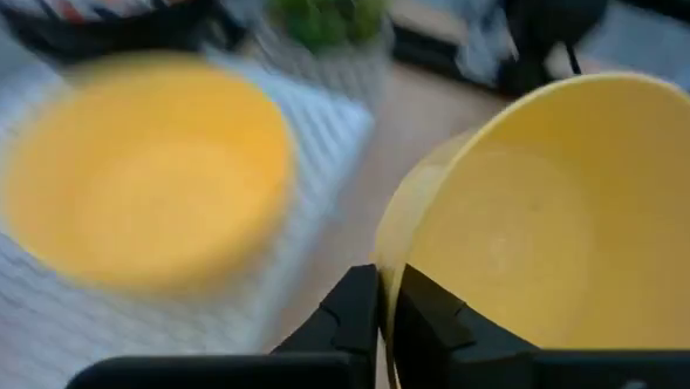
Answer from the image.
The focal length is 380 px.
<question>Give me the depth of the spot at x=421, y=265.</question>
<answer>13.1 centimetres</answer>
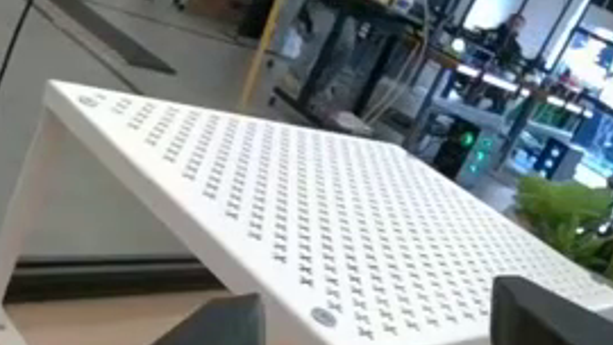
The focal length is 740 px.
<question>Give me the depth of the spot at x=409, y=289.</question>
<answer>32.3 centimetres</answer>
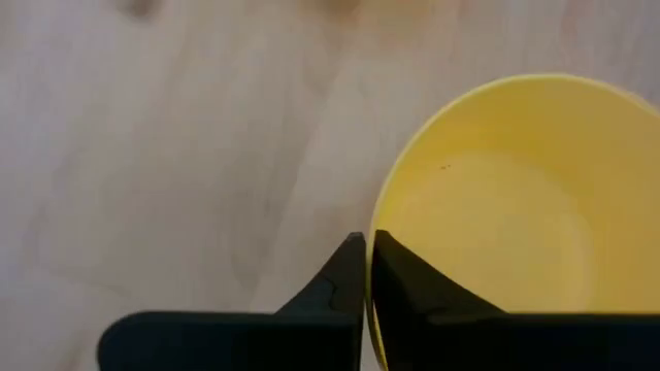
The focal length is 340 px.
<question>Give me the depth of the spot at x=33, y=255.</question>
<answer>13.9 centimetres</answer>
